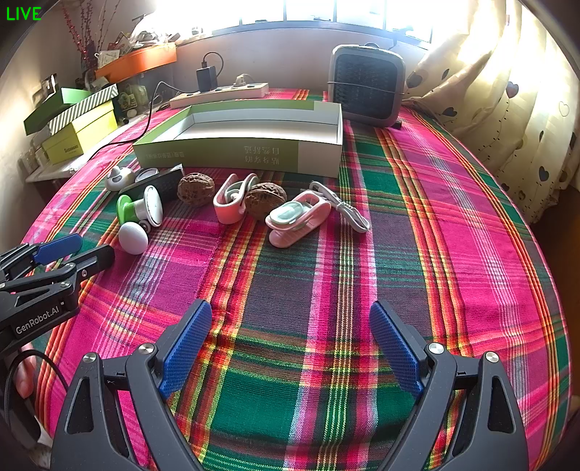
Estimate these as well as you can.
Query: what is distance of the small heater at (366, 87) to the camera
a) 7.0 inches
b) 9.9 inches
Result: b
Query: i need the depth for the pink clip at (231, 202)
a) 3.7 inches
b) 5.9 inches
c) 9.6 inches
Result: b
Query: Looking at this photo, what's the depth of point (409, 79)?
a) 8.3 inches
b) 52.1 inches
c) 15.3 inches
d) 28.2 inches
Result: c
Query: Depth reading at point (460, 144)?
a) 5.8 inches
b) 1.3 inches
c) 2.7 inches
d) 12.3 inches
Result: d
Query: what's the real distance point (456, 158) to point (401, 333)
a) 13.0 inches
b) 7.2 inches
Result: a
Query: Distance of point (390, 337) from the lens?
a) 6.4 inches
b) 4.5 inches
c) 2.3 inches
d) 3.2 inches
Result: d
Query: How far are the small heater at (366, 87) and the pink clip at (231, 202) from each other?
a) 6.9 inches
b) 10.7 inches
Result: b
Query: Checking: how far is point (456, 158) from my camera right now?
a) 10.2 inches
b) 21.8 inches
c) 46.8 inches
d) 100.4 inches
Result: a
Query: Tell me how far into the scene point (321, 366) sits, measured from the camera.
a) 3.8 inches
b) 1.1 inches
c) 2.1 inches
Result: a
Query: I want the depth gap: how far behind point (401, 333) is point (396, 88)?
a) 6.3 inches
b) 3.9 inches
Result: a
